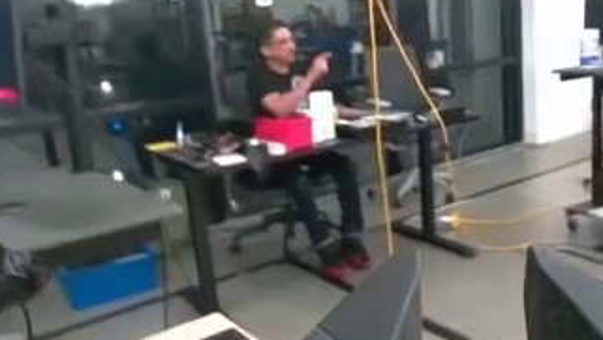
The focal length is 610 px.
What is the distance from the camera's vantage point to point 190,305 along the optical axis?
3132mm

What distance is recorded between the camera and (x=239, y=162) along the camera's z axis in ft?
8.561

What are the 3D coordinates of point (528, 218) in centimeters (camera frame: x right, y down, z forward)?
(153.5, 33.2, 392.4)

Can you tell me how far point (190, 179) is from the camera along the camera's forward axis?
103.85 inches

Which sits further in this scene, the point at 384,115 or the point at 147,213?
the point at 384,115

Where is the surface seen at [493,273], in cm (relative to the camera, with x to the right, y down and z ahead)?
(104.2, 56.5, 319.1)

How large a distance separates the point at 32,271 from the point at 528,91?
5.168m

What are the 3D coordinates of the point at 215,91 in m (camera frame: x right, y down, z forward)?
(-0.511, -0.487, 3.900)

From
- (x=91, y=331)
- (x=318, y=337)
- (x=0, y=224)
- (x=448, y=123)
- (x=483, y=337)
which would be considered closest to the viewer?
(x=318, y=337)

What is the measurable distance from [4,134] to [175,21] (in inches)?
43.48

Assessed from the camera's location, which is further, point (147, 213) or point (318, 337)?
point (147, 213)

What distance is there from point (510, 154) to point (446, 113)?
2.477m

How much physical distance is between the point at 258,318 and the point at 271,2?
6.808 feet

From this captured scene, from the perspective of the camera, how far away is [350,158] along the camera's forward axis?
3288 millimetres

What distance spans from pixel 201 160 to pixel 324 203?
1135 mm

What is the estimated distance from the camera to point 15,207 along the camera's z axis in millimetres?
1309

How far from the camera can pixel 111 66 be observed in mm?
3709

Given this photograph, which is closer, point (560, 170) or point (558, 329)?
point (558, 329)

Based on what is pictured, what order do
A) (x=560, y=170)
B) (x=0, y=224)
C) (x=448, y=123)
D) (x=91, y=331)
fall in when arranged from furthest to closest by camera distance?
(x=560, y=170)
(x=448, y=123)
(x=91, y=331)
(x=0, y=224)

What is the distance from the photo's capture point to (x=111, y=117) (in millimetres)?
3737

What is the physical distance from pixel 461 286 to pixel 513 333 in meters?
0.550

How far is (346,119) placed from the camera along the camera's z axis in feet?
9.869

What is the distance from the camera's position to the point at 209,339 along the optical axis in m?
0.965
